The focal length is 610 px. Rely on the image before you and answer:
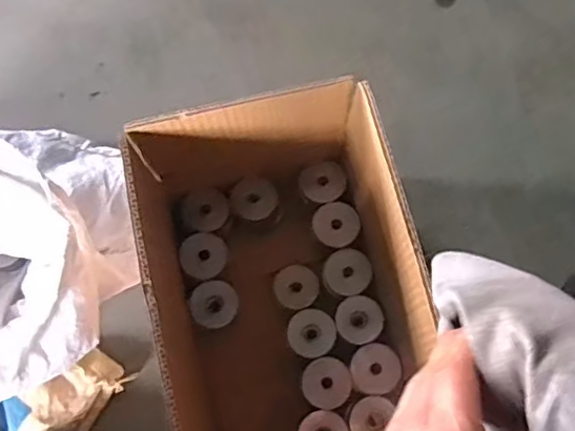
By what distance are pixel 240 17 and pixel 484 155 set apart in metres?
0.345

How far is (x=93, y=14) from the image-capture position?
0.781 meters

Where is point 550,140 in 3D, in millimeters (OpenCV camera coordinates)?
(318, -91, 730)

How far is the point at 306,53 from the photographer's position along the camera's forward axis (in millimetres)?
739

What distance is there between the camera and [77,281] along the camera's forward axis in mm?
504

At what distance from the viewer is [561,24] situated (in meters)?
0.771

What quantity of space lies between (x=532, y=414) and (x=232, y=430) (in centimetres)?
36.5

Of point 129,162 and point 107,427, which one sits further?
point 107,427

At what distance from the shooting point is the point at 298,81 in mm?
721

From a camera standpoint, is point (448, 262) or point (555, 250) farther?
point (555, 250)

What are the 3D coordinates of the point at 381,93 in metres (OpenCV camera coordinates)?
(0.110, -0.144, 0.717)

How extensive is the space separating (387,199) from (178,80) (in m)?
0.358

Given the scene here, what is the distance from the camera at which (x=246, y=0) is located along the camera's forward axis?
77.7 cm

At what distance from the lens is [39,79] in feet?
2.496

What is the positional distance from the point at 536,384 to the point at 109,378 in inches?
19.28

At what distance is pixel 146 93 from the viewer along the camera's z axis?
76.6 centimetres

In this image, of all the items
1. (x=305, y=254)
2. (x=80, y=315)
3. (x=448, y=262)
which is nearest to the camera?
(x=448, y=262)

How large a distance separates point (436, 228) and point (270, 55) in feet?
0.948

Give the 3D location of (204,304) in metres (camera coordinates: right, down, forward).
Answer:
(-0.081, 0.087, 0.602)

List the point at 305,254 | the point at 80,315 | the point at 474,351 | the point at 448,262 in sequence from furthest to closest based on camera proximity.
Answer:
the point at 305,254 → the point at 80,315 → the point at 448,262 → the point at 474,351

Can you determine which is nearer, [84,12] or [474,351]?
[474,351]

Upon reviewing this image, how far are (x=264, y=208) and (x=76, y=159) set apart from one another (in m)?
0.228

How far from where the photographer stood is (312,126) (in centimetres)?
53.7
